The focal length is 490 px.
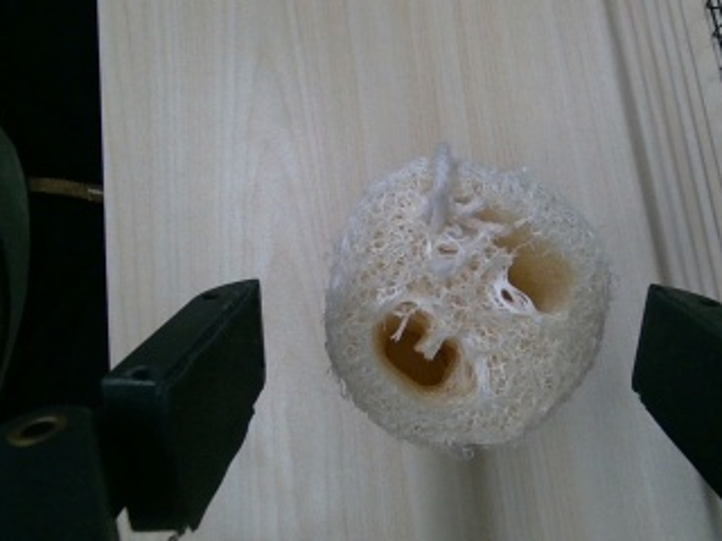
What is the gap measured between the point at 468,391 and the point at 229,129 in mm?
150

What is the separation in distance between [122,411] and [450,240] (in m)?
0.06

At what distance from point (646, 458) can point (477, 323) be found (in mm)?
111

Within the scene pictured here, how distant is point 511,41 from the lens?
0.19 metres

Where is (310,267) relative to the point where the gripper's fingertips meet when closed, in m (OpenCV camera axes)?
(-0.037, -0.008, 0.076)

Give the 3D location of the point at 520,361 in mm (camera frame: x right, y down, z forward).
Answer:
(32, 19, 97)

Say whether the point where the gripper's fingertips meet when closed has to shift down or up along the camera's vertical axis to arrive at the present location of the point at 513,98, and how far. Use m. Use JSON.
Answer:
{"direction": "up", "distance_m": 0.073}

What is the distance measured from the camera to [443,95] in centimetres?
18.9

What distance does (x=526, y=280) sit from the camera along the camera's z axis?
3.89 inches

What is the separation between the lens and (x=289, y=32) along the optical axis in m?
0.20

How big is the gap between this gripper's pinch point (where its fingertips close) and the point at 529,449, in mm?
89

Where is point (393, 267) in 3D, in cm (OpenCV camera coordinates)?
(0.7, -0.1, 9.8)

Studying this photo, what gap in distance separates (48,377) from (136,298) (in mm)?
143

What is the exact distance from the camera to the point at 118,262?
200mm

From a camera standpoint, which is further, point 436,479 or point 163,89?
point 163,89

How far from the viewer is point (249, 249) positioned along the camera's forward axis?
0.19 m

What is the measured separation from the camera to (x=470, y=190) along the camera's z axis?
0.314 ft

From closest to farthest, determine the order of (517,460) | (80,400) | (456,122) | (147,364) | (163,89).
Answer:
(147,364)
(517,460)
(456,122)
(163,89)
(80,400)

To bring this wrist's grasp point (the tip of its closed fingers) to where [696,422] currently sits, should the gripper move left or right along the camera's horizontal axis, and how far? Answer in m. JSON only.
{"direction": "right", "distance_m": 0.038}

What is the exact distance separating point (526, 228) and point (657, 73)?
0.439ft

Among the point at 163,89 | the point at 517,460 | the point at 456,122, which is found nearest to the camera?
the point at 517,460

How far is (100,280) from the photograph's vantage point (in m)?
0.32

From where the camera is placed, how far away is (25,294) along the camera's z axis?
0.30m

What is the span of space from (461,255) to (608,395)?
106 millimetres

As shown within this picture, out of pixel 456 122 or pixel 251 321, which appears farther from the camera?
pixel 456 122

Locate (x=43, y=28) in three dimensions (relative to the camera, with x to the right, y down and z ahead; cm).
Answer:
(-19.8, -15.2, 32.2)
